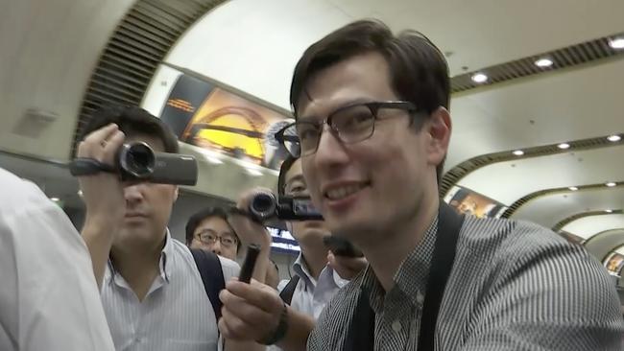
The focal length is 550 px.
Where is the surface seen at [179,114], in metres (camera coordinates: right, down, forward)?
(-1.66, -0.76, 6.91)

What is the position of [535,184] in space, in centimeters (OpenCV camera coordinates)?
(577, 24, 1430)

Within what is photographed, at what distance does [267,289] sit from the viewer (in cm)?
149

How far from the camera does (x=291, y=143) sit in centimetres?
148

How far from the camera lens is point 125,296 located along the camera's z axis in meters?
1.74

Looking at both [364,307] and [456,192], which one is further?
[456,192]

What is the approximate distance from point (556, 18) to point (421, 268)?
627 cm

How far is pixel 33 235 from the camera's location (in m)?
0.82

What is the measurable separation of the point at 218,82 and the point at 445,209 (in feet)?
20.1

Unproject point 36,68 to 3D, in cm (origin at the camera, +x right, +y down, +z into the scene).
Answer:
(-270, -105, 543)

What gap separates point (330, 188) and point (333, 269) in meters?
0.76

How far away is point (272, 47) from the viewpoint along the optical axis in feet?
22.4

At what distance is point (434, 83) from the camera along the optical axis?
1262mm

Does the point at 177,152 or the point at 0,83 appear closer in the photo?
the point at 177,152

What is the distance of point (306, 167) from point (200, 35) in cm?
547

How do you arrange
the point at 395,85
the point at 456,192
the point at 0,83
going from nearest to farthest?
1. the point at 395,85
2. the point at 0,83
3. the point at 456,192

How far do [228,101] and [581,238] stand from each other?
1773cm

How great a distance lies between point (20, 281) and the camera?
2.59 feet

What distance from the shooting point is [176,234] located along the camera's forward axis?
785 cm

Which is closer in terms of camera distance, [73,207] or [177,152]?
[177,152]

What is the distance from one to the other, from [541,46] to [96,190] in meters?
7.00

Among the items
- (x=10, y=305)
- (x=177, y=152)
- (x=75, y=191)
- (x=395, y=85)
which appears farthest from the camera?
(x=75, y=191)

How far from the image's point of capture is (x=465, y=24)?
6762mm
